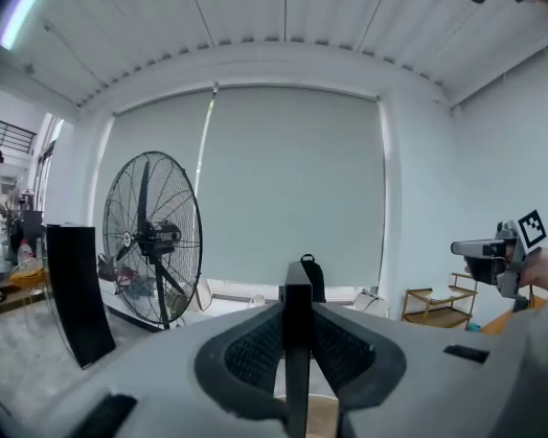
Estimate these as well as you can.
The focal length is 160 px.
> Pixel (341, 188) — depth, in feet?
About 4.2 feet.
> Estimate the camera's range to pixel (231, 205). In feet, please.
About 4.5 feet.
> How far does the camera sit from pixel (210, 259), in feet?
About 4.5 feet.
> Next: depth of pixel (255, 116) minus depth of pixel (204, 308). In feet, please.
About 0.7 feet.
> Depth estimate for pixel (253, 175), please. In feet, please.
About 4.5 feet.
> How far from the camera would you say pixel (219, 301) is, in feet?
About 4.5 feet.
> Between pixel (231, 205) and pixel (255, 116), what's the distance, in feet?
About 2.9 feet.
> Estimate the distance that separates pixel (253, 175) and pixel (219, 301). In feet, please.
About 4.0 feet.
